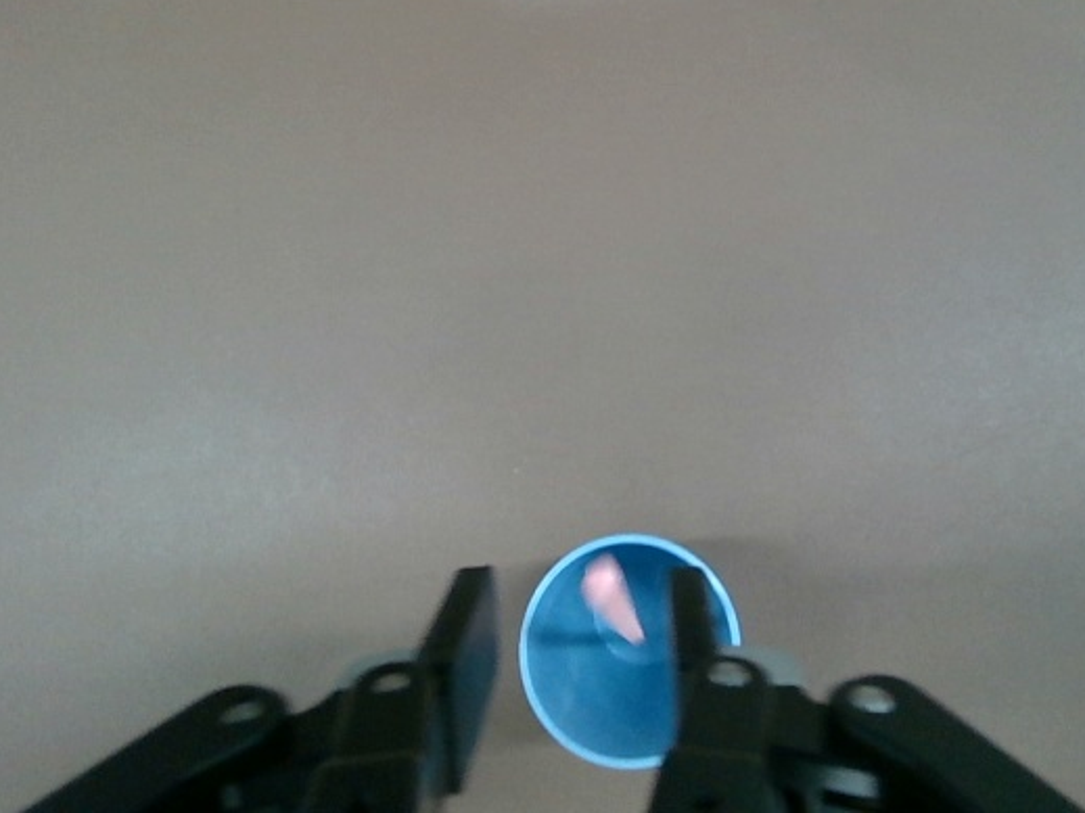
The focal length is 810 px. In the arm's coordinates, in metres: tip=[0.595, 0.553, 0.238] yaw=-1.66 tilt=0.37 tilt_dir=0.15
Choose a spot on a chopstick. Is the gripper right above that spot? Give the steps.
Chopstick: at (611, 598)
Spot straight below the gripper: (642, 562)
Gap right in the image ≈ -0.015 m
Gap up in the image ≈ -0.016 m
Image right, in the arm's axes = (cos(yaw), sin(yaw)) = (cos(-1.66), sin(-1.66)) = (-0.089, -0.996)
Image up, in the arm's axes = (-sin(yaw), cos(yaw)) = (0.996, -0.089)
Move = gap right * image right + gap up * image up = -0.015 * (-0.089, -0.996) + (-0.016) * (0.996, -0.089) = (-0.015, 0.016) m
Target = tip + move = (0.595, 0.553) + (-0.015, 0.016) = (0.580, 0.569) m
Distance to move = sqrt((-0.015)^2 + 0.016^2) = 0.022 m
Lined up (within 0.02 m)? 0.022 >= 0.02, so no
